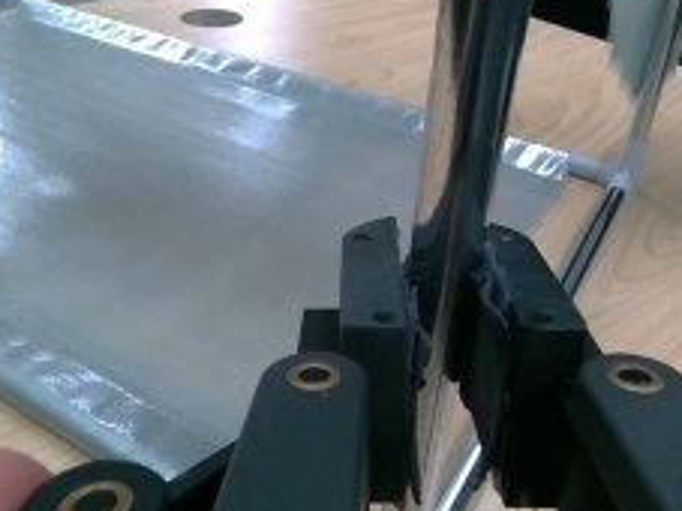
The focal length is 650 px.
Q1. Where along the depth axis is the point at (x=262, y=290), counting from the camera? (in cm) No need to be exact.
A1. 25

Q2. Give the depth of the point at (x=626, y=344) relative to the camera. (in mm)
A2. 235

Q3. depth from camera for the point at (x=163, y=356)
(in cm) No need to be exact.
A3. 22

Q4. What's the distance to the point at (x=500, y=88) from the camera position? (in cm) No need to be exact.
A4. 8

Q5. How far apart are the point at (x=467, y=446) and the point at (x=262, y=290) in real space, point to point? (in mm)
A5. 100

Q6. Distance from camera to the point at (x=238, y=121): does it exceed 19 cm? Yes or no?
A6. yes

